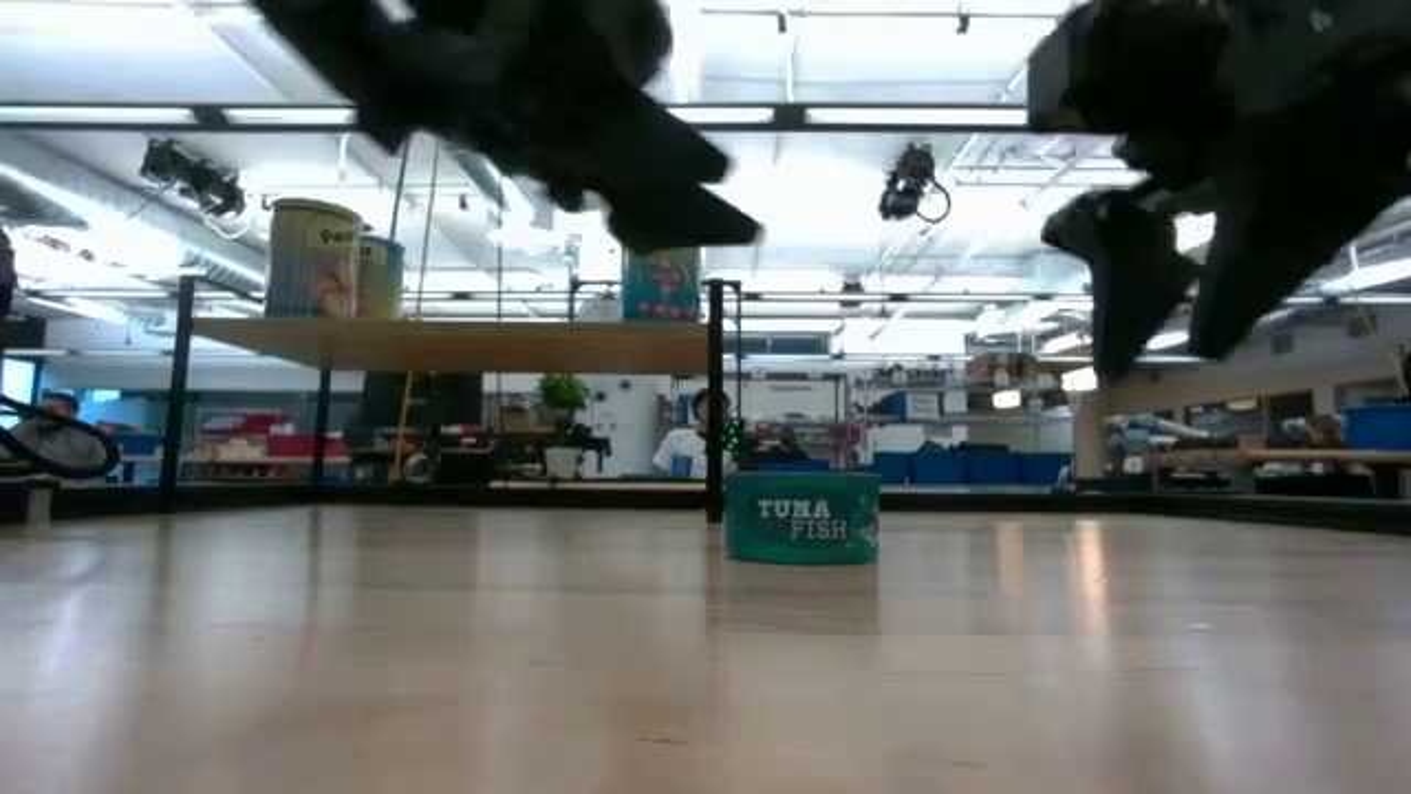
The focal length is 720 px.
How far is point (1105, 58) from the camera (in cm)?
26.7
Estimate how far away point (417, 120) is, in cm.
37.7
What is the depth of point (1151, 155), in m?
0.308
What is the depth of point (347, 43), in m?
0.365
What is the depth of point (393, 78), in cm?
36.5
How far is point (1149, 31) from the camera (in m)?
0.252
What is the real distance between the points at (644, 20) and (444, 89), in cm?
10.4
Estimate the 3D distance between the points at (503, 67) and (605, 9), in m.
0.096
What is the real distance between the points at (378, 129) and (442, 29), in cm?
6.3
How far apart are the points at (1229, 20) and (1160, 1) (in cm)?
4.0
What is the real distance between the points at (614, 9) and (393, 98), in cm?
12.7
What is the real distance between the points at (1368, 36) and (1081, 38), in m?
0.091
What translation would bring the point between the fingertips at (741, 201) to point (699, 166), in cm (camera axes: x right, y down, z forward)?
-1.9, -0.4, -3.7
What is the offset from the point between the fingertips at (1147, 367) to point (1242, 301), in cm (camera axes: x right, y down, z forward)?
1.0, -2.1, -3.6
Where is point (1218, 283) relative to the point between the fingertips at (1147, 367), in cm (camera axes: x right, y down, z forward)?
0.2, -2.7, -3.6
